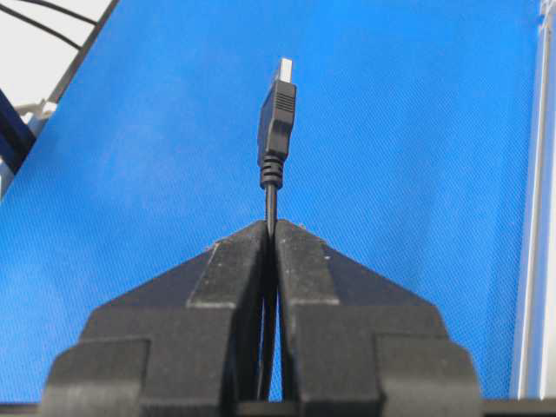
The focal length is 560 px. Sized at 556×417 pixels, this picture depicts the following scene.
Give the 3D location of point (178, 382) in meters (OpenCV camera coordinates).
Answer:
(-0.011, 0.019, 0.065)

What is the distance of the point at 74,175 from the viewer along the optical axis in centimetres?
26.4

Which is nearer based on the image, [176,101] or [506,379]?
[506,379]

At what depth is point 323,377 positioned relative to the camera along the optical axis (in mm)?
67

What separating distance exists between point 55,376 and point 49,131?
23.4 centimetres

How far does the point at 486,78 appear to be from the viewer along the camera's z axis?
283 mm

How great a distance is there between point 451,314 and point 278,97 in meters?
0.121

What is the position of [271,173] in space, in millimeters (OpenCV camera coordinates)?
(-1, -12, 163)

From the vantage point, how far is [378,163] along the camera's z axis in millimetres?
263

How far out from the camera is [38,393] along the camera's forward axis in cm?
21.8

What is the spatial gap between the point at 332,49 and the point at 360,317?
0.240 metres

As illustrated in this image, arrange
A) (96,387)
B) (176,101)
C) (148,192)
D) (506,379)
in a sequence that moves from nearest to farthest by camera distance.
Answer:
1. (96,387)
2. (506,379)
3. (148,192)
4. (176,101)

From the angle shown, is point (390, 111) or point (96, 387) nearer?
point (96, 387)

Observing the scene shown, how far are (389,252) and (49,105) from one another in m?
0.182

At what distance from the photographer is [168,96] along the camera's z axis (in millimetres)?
284

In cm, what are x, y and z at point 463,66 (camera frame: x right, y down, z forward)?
(9.6, -7.6, 28.7)

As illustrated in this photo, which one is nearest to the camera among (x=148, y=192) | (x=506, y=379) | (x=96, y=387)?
(x=96, y=387)

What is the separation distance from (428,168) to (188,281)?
0.620 ft

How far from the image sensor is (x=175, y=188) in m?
0.260

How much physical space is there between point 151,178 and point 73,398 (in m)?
0.206

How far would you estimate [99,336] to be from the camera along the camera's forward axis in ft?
0.239

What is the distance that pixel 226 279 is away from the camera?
0.098 m

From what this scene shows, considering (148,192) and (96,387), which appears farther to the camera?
(148,192)
